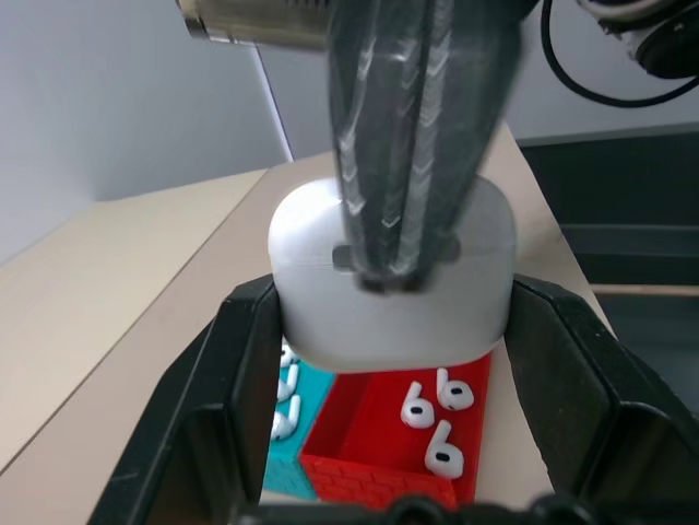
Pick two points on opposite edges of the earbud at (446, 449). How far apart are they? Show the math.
True span ≈ 1.4 cm
Endpoints: (427, 449), (458, 449)
Apparent span = 458 - 427 = 31 px
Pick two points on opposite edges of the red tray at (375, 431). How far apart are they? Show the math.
True span ≈ 8.2 cm
Endpoints: (311, 431), (481, 431)
Apparent span = 481 - 311 = 170 px
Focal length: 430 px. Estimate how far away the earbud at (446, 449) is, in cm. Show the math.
Depth = focal length · true span / apparent span = 430 · 1.4 / 31 = 19.4 cm
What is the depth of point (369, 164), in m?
0.059
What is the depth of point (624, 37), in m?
0.248
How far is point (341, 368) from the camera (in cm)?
9.3
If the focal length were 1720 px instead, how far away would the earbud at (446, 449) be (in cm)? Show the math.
Depth = focal length · true span / apparent span = 1720 · 1.4 / 31 = 77.7 cm
